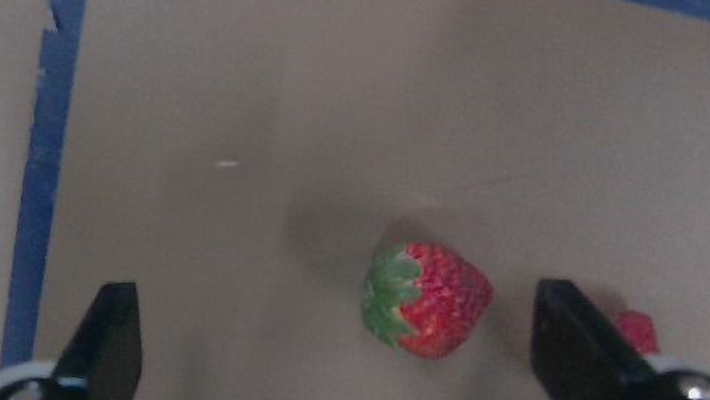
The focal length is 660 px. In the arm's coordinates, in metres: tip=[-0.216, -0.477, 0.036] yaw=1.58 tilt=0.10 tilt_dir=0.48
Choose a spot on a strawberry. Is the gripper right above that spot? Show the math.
Strawberry: at (426, 296)
Spot straight below the gripper: (322, 237)
Error right in the image: about 0.026 m
Error up in the image: about -0.006 m
Image right, in the arm's axes = (cos(yaw), sin(yaw)) = (cos(1.58), sin(1.58)) = (-0.009, 1.000)
Image up, in the arm's axes = (-sin(yaw), cos(yaw)) = (-1.000, -0.009)
Move = error right * image right + error up * image up = 0.026 * (-0.009, 1.000) + (-0.006) * (-1.000, -0.009) = (0.006, 0.026) m
Goal = tip + move = (-0.216, -0.477) + (0.006, 0.026) = (-0.210, -0.451) m
Distance to move = sqrt(0.006^2 + 0.026^2) = 0.027 m
Lined up (within 0.02 m)? 0.027 >= 0.02, so no
